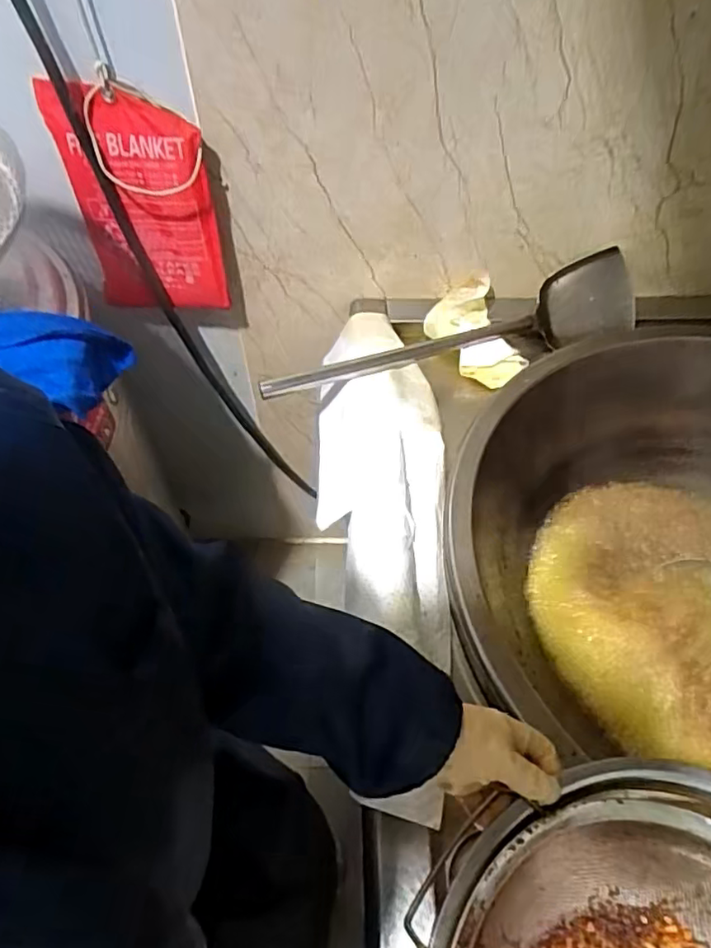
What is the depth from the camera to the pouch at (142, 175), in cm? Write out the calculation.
Opposite edges: (107, 79), (189, 307)
True size parallel to the image plane ≈ 36.7 cm
Size in the image = √((189 − 107)² + (307 − 79)²) = 242 px
Focal length ≈ 590 px
Depth = focal length × true size / size in the image = 590 × 36.7 / 242 = 89.5 cm
